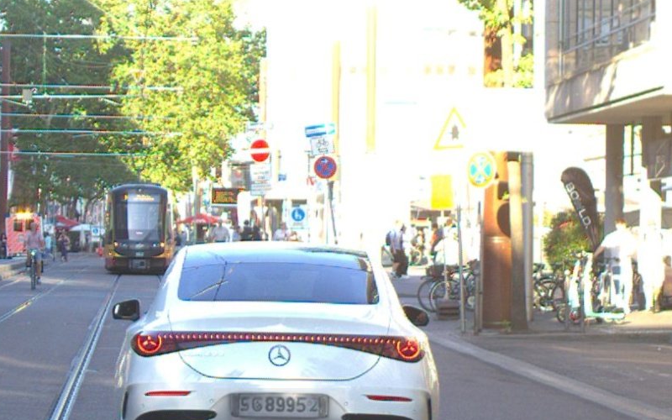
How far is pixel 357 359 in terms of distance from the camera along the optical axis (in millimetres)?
15073

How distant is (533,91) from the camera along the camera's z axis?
1787 inches

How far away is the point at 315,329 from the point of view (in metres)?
15.1

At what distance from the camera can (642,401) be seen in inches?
1120

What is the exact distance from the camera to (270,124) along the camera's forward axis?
71.2 meters

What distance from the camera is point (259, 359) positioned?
1504 centimetres

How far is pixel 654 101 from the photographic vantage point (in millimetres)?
52152

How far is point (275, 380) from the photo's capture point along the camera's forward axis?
49.3 feet
